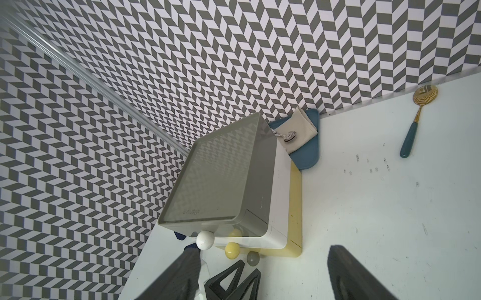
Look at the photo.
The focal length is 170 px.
Prompt: How far ahead of the fingertips, along the approach axis, is the yellow knob at (x=233, y=249)?
a: 1149mm
b: 574mm
c: 287mm
d: 143mm
Response: d: 143mm

Prompt: How far off is the white knob at (x=204, y=242) from the hand's fingertips?
a: 196mm
b: 1327mm
c: 702mm
d: 371mm
Response: a: 196mm

